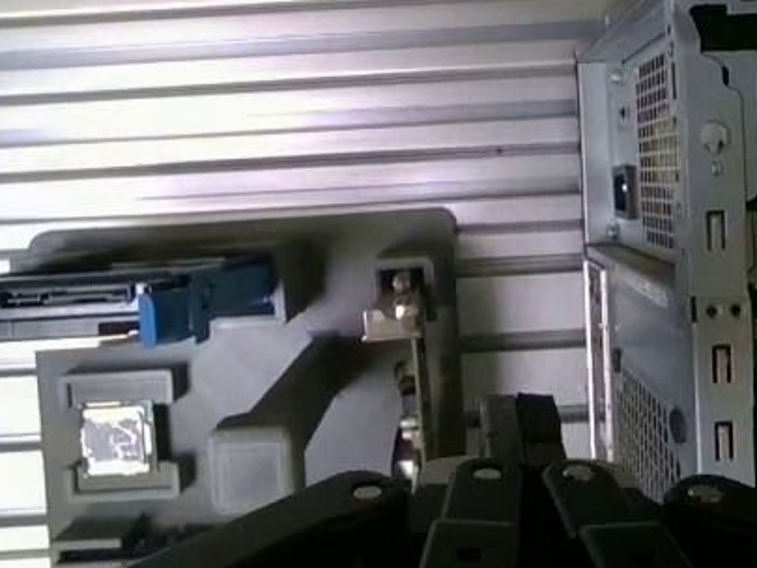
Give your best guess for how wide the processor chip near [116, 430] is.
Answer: Roughly 35mm.
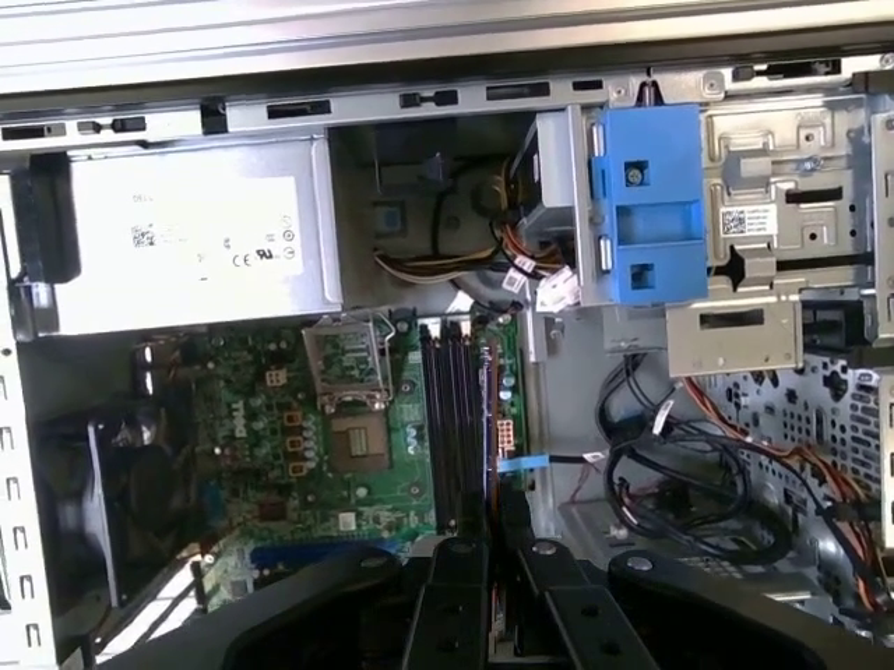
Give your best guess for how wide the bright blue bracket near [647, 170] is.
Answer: Roughly 42mm.
